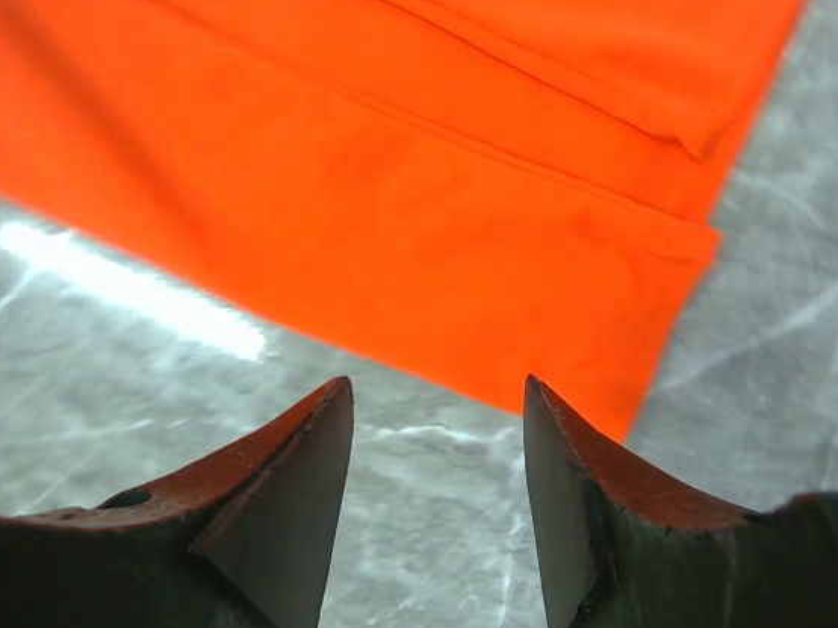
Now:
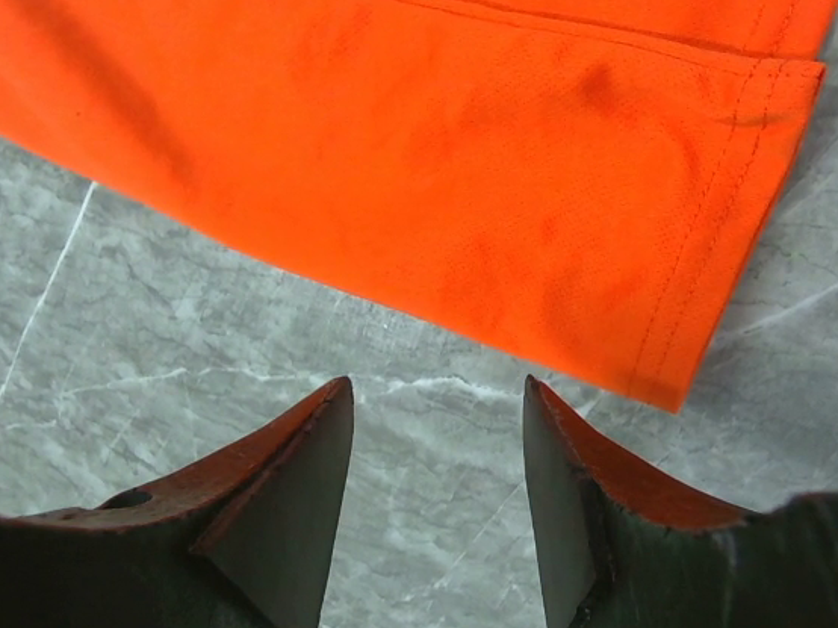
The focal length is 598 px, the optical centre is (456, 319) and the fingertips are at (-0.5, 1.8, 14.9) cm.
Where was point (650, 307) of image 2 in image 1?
[604, 372]
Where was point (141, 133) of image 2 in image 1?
[154, 198]
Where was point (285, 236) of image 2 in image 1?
[302, 303]
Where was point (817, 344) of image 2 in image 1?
[698, 400]
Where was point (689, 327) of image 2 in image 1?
[629, 387]
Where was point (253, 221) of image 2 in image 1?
[271, 288]
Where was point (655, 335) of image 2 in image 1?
[606, 391]
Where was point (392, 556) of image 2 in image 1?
[361, 584]
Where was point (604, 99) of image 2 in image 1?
[584, 230]
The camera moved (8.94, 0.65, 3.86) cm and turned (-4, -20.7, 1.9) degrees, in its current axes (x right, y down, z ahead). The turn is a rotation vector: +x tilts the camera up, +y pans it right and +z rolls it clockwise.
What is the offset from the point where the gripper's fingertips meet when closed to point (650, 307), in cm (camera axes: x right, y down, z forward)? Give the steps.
In image 1: (604, 372)
Lens distortion: small
With the camera's turn undone = (604, 372) rotated by (4, 20.7, -1.9) degrees = (869, 326)
Disparity in x = 869 - 650 = 219 px
Pixels from centre = 869 - 456 = 413 px
Depth = (focal length * move right - pixels from centre * move ahead) / disparity = (598 * 8.94 - 413 * 3.86) / 219 = (5346.12 - 1594.18) / 219 = 3751.94 / 219 = 17.1 cm
Right of the camera = (x - centre x) * depth / focal length = (650 - 456) * 17.1 / 598 = 5.5 cm
Down from the camera = (y - centre y) * depth / focal length = (307 - 319) * 17.1 / 598 = -0.3 cm
Offset = (right, down, depth) - fingertips = (5.5, -0.3, 17.1) - (-0.5, 1.8, 14.9) = (6.0, -2.1, 2.2) cm
Would closing now pinch that exact spot? no
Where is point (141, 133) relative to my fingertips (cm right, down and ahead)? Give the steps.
In image 1: (154, 198)
Lens distortion: small
With the camera's turn undone = (154, 198) rotated by (4, 20.7, -1.9) degrees = (386, 174)
Disparity in x = 386 - 141 = 245 px
Pixels from centre = 386 - 456 = -70 px
Depth = (focal length * move right - pixels from centre * move ahead) / disparity = (598 * 8.94 - (-70) * 3.86) / 245 = (5346.12 - (-270.2)) / 245 = 5616.32 / 245 = 22.9 cm
Right of the camera: about -12.2 cm
Down from the camera: about -7.2 cm
Offset = (right, down, depth) - fingertips = (-12.2, -7.2, 22.9) - (-0.5, 1.8, 14.9) = (-11.7, -9.0, 8.0) cm
Would closing now pinch that exact spot? no
